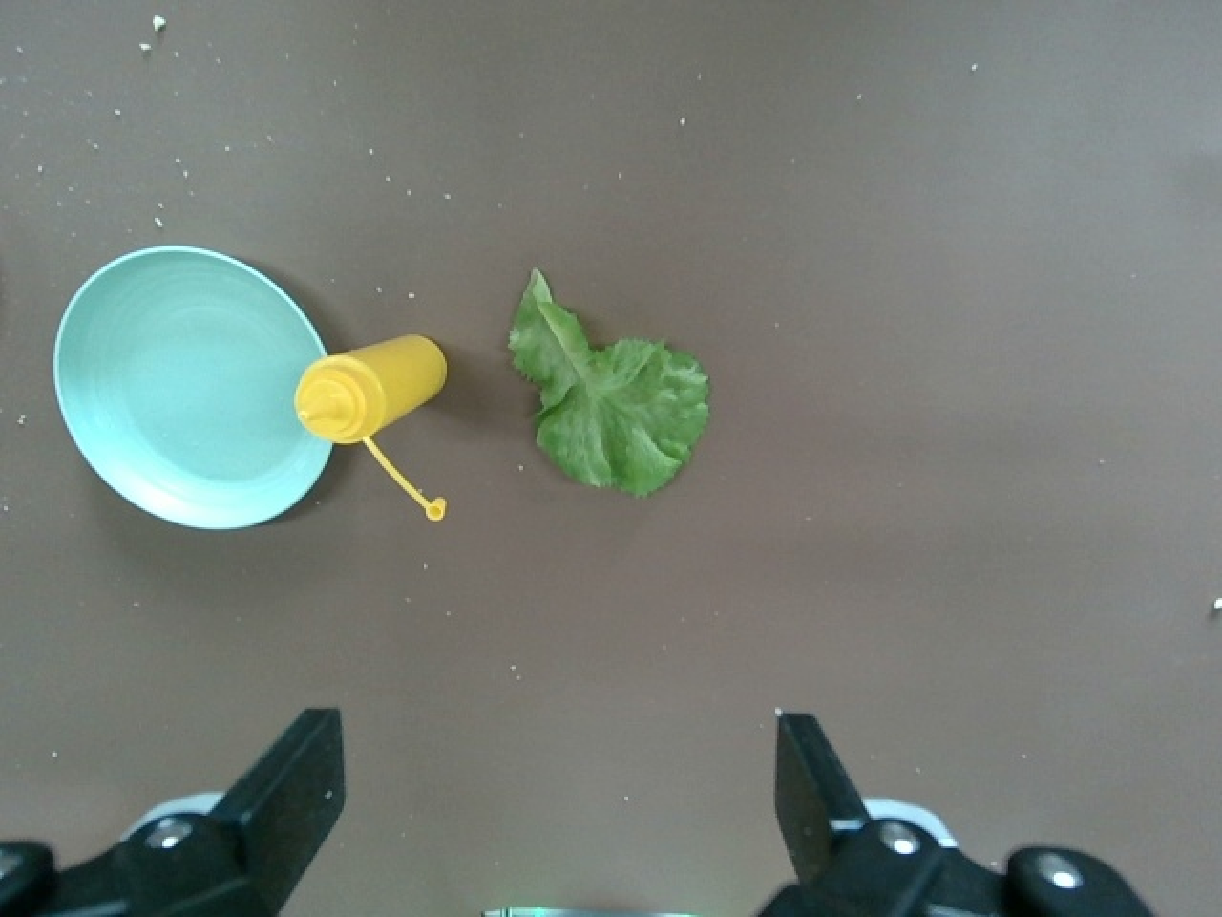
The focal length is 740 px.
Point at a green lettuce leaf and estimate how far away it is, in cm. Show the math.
Location: (613, 402)
Endpoints: (509, 349), (692, 450)
Apparent size = √((692 - 509)² + (450 - 349)²) = 209 px
Actual size ≈ 14.9 cm
Distance = focal length · actual size / apparent size = 740 · 14.9 / 209 = 52.8 cm
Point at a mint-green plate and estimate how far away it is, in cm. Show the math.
Location: (174, 394)
Endpoints: (182, 247), (199, 528)
Apparent size = √((199 - 182)² + (528 - 247)²) = 282 px
Actual size ≈ 19.8 cm
Distance = focal length · actual size / apparent size = 740 · 19.8 / 282 = 52.0 cm
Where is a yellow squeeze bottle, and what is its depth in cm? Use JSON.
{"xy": [373, 390], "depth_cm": 39.0}
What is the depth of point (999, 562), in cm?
55.4
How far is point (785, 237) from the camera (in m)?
0.497
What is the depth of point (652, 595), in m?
0.569
